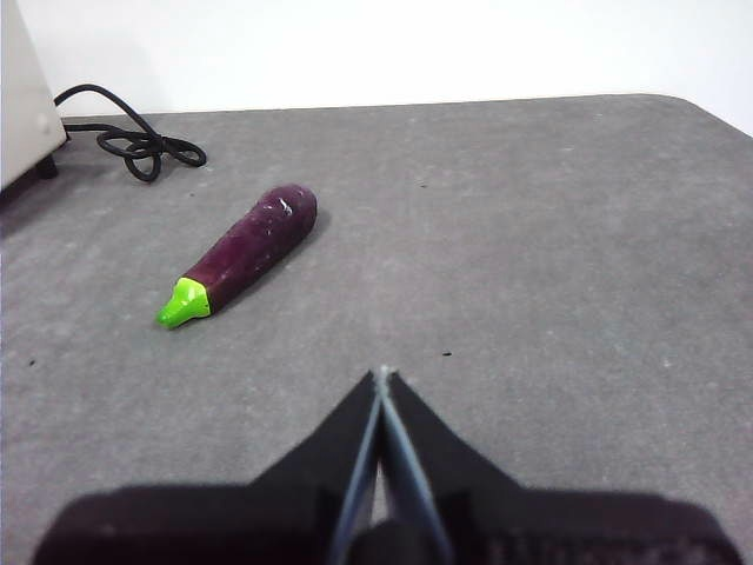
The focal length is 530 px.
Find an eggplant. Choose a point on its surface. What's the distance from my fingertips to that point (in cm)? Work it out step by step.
Where the fingertips would meet: at (385, 382), depth ≈ 13.4 cm
Eggplant: at (278, 223), depth ≈ 38.8 cm
Ahead = object depth - fingertip depth = 38.8 - 13.4 = 25.4 cm
Right of the fingertips ≈ -7.9 cm
Down from the fingertips ≈ -6.8 cm
Straight-line distance = sqrt(ahead^2 + right^2 + down^2) = sqrt(25.4^2 + (-7.9)^2 + (-6.8)^2) = 27.5 cm
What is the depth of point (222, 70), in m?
0.725
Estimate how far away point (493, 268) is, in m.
0.386
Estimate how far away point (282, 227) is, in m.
0.391
